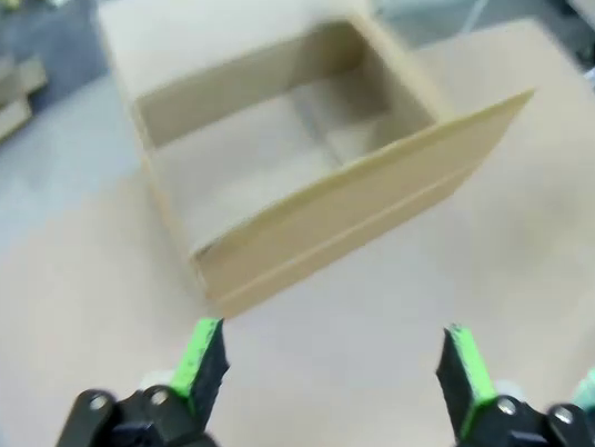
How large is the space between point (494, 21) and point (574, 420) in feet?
8.507

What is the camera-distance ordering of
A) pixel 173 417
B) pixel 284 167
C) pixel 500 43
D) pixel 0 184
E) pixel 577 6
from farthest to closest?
pixel 0 184 → pixel 577 6 → pixel 500 43 → pixel 284 167 → pixel 173 417

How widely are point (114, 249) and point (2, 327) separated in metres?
0.197

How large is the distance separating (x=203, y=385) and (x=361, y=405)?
372 mm

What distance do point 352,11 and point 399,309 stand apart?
0.391 m

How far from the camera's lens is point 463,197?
1.786 ft

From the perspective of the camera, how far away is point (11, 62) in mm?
1578

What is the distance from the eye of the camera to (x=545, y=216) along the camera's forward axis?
1.793 feet

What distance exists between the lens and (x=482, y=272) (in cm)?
50.4

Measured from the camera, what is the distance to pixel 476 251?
51.5cm

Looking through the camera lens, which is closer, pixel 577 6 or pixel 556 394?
pixel 556 394

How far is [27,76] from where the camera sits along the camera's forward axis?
1.547 meters

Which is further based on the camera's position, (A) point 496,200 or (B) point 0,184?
(B) point 0,184

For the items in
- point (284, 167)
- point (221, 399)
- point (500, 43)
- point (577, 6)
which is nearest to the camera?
point (221, 399)

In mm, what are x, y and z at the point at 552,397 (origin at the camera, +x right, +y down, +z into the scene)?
(354, 241, 446)

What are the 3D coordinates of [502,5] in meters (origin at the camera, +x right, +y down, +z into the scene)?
(1.313, -1.431, 2.115)

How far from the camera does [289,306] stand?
1.538 ft

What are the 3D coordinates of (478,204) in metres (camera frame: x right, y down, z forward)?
(0.262, -0.029, 0.543)

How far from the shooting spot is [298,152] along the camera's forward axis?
0.541 m

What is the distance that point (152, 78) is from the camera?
42.4 cm

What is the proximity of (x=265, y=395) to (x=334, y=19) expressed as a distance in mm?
472

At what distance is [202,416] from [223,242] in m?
0.162

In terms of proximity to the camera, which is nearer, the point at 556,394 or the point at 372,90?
the point at 556,394
